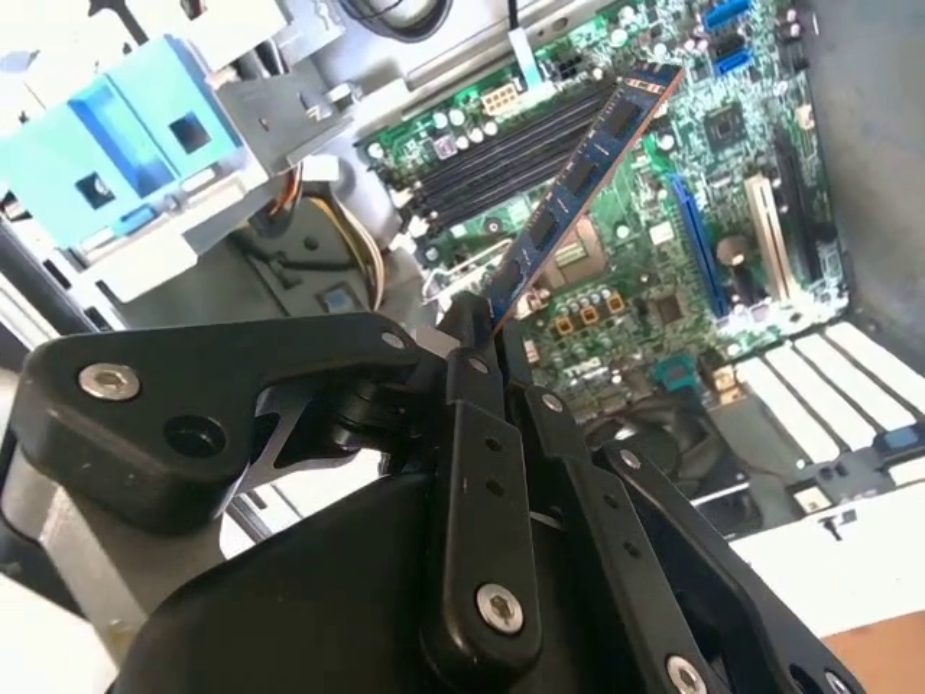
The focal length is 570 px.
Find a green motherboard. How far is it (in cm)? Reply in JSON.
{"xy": [701, 259], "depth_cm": 36.6}
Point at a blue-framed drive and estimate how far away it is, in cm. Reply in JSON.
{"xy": [107, 158], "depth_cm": 19.6}
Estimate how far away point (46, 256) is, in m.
0.217
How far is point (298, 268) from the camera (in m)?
0.387
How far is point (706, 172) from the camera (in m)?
0.345
